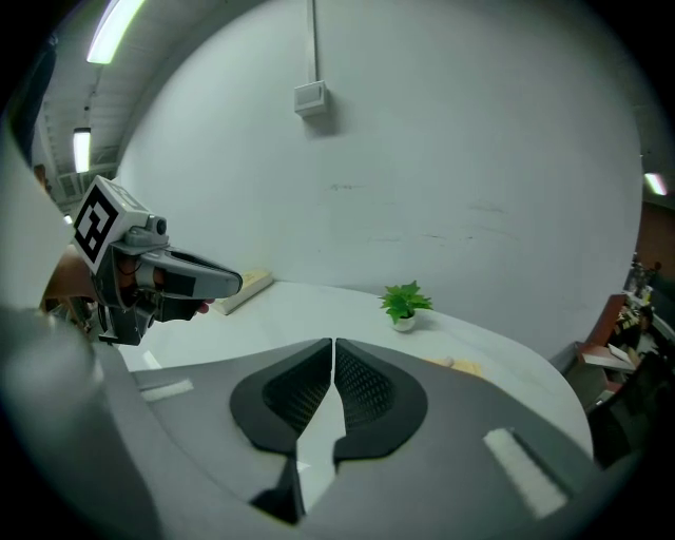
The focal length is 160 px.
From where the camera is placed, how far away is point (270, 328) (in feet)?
1.178

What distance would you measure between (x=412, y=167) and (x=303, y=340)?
1.649 ft

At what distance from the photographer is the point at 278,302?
1.534 ft

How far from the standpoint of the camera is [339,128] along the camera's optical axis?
0.361m

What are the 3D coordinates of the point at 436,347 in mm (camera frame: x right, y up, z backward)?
(200, -169, -276)

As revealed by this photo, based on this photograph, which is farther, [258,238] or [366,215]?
[258,238]

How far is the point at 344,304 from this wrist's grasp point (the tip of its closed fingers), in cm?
34.7

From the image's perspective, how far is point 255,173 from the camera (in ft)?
1.530

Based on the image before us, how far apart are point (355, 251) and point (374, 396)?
42.7 centimetres

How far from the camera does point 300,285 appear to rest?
0.563 m

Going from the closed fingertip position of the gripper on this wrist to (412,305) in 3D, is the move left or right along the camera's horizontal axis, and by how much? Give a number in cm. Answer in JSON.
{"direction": "right", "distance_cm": 15.8}

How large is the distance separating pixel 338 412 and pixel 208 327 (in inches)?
15.47

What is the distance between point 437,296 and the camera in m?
0.457

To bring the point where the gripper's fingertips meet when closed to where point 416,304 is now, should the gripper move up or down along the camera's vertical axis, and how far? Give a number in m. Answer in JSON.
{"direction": "down", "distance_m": 0.026}

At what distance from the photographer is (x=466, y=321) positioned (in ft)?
1.492

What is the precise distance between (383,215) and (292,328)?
379 mm

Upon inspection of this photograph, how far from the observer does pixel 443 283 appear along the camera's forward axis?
0.439 metres

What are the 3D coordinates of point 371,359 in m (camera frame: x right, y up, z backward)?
(0.018, -0.052, -0.080)

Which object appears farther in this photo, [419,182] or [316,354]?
[419,182]

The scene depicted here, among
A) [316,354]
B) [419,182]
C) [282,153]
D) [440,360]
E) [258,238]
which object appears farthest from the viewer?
[258,238]

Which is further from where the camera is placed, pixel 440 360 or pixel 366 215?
pixel 366 215

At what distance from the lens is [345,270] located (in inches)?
20.07

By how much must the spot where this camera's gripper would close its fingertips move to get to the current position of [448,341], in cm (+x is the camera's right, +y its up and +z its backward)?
(24.5, -11.1, -17.8)

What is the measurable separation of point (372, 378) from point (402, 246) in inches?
16.48

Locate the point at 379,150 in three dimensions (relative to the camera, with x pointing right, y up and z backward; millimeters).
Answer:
(108, 305, -362)

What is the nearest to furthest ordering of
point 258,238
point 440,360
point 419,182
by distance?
point 440,360 < point 419,182 < point 258,238

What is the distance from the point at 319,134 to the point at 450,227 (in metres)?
0.455
